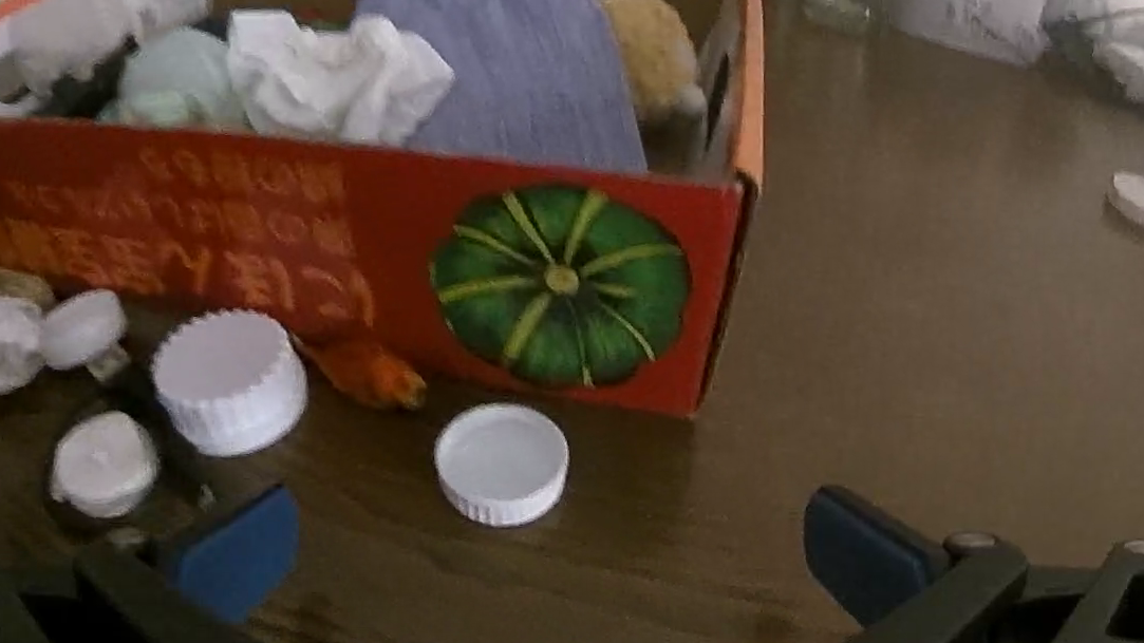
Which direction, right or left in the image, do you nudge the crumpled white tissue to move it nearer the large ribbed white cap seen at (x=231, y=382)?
Right
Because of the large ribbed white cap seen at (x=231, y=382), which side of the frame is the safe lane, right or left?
Right
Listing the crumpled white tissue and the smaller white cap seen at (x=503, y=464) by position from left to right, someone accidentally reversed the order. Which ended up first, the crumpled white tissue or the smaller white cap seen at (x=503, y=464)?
The smaller white cap
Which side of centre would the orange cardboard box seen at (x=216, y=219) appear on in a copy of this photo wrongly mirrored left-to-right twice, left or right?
Left
